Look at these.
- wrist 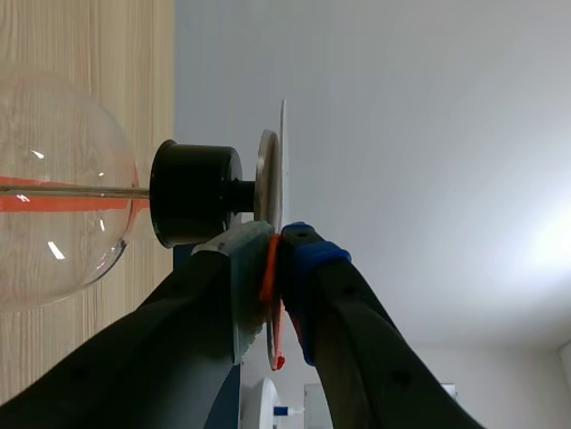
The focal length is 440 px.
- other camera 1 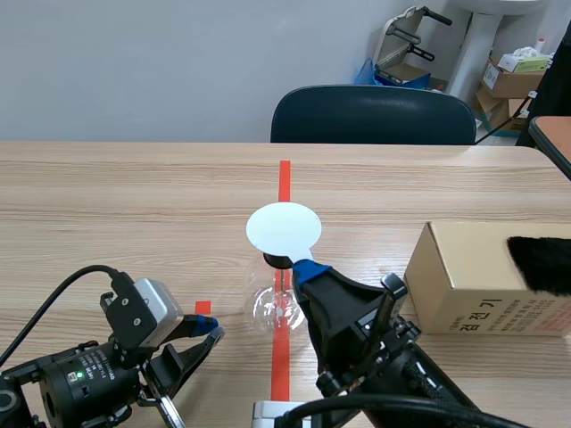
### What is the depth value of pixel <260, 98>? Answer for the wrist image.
4.0 feet

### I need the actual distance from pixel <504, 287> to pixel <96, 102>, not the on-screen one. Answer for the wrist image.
6.9 feet

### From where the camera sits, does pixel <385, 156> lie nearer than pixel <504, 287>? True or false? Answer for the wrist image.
true

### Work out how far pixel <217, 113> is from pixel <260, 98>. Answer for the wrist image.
0.5 feet

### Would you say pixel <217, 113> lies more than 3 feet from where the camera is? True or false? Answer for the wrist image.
true

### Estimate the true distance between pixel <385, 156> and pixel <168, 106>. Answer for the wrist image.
3.1 feet

